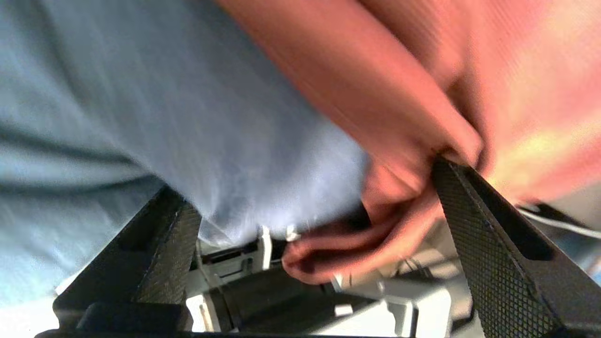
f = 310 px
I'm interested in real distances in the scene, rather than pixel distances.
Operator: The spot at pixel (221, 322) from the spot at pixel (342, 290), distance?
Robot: ~14.7cm
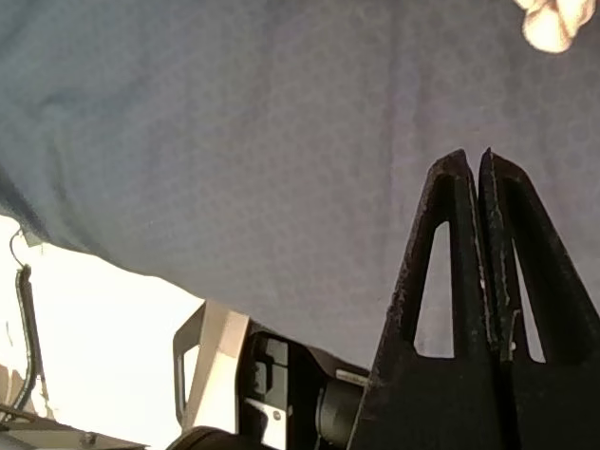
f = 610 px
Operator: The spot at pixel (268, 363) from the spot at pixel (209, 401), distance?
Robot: ~8.6cm
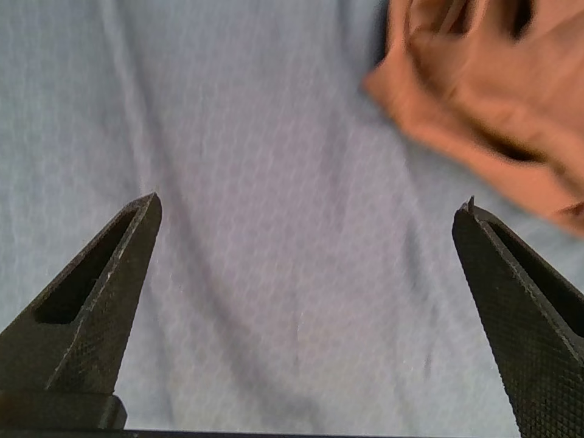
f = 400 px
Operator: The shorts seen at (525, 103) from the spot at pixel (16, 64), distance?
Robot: ~26.3cm
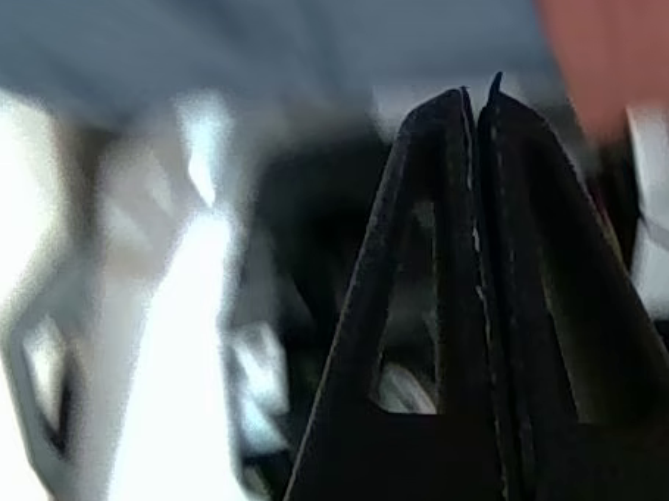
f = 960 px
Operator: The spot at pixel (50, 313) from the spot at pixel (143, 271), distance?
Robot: ~7.1cm
